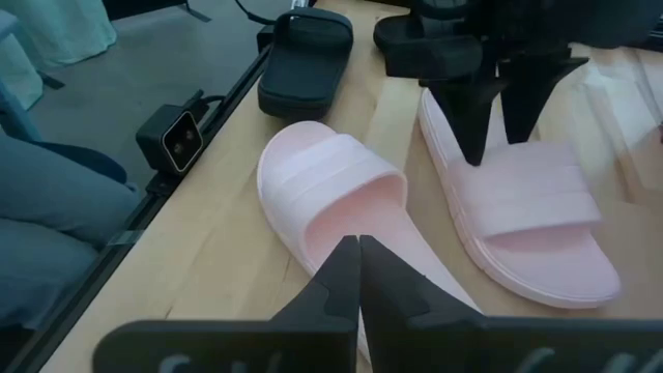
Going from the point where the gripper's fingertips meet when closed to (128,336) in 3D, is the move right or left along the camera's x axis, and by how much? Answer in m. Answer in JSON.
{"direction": "left", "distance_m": 0.031}

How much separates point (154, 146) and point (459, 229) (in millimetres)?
259

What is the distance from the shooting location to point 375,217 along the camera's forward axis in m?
0.261

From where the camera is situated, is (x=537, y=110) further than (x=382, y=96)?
No

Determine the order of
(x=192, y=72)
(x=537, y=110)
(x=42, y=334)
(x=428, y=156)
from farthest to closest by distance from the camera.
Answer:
(x=192, y=72) > (x=428, y=156) > (x=537, y=110) > (x=42, y=334)

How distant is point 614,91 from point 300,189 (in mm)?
443

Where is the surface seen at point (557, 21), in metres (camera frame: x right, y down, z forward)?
(0.133, -0.098, 0.193)

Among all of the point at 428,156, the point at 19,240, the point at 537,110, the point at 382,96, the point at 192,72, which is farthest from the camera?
the point at 192,72

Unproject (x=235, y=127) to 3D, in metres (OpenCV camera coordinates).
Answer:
(-0.097, -0.064, 0.352)

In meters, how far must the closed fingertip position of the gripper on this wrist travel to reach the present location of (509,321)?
0.074

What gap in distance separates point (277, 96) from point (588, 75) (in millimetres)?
419

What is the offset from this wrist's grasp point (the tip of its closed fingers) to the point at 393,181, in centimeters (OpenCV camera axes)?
(3.8, -2.4, 14.4)

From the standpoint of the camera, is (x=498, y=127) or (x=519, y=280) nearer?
(x=519, y=280)

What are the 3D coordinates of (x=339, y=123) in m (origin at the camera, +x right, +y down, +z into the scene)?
(0.011, -0.070, 0.362)

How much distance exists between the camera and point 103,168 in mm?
646

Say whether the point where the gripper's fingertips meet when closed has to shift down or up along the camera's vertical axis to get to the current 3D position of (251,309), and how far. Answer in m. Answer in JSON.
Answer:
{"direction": "down", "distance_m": 0.066}

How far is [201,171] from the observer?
0.314 metres

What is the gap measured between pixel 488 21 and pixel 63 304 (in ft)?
1.143

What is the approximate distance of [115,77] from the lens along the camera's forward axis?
5.758 ft

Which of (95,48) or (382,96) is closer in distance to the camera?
(382,96)

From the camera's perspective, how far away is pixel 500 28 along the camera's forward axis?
0.213 m

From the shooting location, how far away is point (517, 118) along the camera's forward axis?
0.271 m

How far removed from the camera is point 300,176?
249 mm

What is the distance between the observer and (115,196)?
572 millimetres

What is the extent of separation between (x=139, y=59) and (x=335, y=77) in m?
1.936

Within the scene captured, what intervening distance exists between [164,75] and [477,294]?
1.949m

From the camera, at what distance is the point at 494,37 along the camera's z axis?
0.708 feet
